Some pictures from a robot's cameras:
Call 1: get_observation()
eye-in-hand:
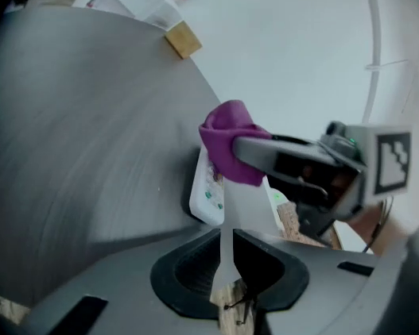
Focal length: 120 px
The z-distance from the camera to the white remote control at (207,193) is 12.0 centimeters.
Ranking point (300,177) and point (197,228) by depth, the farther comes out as point (197,228).
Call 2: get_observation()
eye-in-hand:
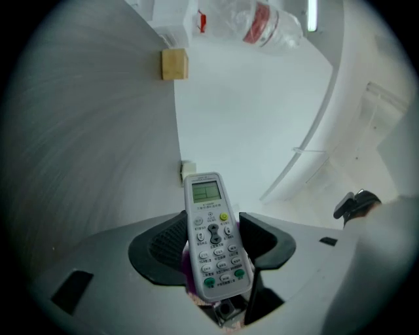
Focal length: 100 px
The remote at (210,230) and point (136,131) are 22.5 centimeters apart.
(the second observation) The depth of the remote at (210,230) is 7.9 centimeters.
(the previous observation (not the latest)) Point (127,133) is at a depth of 8.8 centimeters.
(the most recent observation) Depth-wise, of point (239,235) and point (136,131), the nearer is point (239,235).
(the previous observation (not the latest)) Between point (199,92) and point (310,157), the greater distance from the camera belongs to point (199,92).
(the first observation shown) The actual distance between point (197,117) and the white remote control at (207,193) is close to 18.2 centimeters.
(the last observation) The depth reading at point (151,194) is 24.4 centimeters.
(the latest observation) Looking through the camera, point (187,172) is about 75.1 centimeters away.
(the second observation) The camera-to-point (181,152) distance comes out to 78.6 centimeters.
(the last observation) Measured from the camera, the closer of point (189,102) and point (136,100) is point (136,100).
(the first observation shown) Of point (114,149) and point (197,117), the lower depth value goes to point (114,149).
